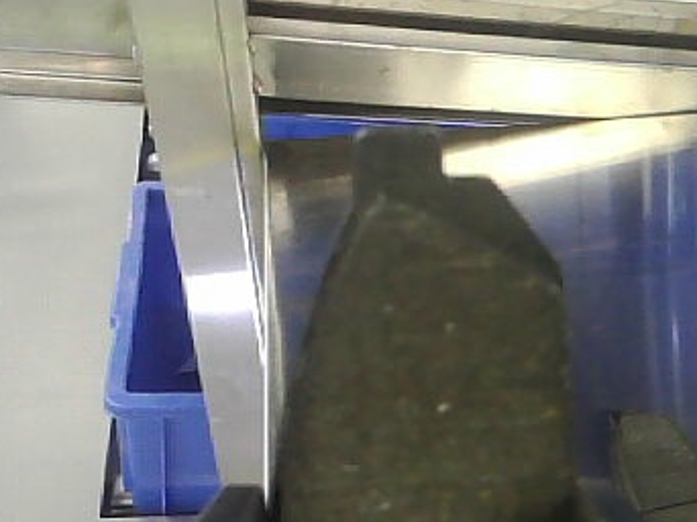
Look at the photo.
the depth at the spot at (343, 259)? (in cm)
11.2 cm

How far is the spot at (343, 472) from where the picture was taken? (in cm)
10.5 cm

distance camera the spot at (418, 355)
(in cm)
10.9 cm

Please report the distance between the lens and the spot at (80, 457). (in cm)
144.5 cm

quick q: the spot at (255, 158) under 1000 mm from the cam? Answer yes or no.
yes

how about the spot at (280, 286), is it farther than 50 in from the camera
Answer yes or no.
no

